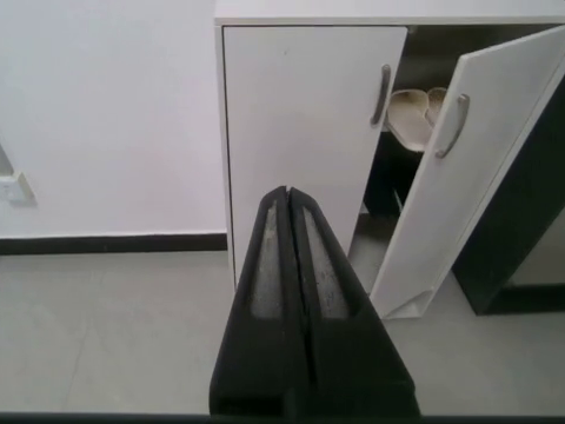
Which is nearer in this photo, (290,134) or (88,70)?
(290,134)

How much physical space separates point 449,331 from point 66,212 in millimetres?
1153

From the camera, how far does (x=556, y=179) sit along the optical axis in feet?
2.804

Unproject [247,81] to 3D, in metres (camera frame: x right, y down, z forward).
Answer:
(-0.052, -0.190, 0.563)

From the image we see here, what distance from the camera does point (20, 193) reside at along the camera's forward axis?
0.997 meters

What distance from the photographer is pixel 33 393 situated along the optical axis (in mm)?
909

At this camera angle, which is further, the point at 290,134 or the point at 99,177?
the point at 99,177

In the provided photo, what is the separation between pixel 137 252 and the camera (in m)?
1.215

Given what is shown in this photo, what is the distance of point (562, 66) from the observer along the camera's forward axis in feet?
2.044

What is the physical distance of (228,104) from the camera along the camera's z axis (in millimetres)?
576

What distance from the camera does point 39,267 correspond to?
1153mm

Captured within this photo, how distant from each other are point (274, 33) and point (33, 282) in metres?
1.060

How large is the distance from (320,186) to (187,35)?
42.4 centimetres

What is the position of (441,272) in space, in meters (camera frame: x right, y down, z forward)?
(0.384, 0.147, 0.958)

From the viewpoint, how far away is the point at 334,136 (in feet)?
2.135

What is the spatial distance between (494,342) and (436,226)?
21.69 inches

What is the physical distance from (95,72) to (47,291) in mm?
677

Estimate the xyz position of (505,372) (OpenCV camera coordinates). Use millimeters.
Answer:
(589, 427, 1053)

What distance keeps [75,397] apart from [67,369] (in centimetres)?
8.1

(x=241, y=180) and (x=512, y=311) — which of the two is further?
(x=512, y=311)

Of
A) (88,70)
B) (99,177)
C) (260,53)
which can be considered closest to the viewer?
(260,53)

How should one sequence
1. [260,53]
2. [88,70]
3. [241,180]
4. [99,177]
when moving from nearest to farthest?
1. [260,53]
2. [241,180]
3. [88,70]
4. [99,177]

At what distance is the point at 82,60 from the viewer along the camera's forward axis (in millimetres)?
809
